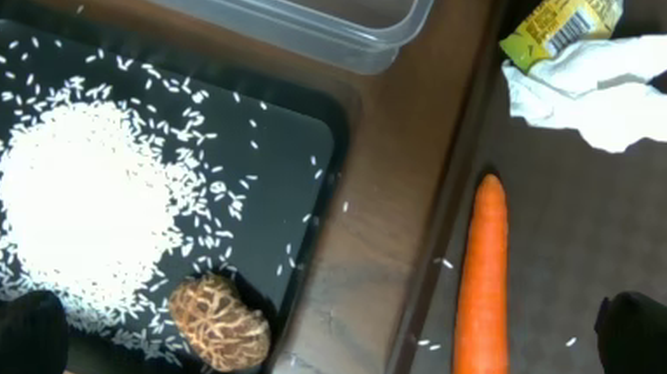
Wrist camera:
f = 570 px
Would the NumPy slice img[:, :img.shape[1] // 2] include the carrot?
no
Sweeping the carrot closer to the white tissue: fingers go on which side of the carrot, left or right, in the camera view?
left
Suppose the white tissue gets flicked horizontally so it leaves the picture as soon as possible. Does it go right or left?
right
